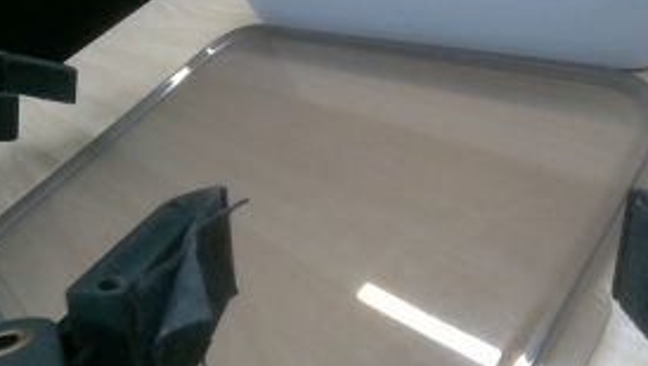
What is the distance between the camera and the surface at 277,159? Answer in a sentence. The surface at 277,159 sits about 265 millimeters away.
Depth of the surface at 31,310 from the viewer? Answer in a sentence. That's 261 millimeters.
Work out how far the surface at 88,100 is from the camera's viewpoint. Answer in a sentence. Its depth is about 405 millimeters.
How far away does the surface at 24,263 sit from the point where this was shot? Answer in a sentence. The depth is 291 millimeters.
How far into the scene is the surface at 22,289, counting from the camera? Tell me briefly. 277 millimeters or so.
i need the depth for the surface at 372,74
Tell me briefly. Maybe 284 millimeters.
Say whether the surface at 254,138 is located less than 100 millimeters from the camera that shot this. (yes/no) no
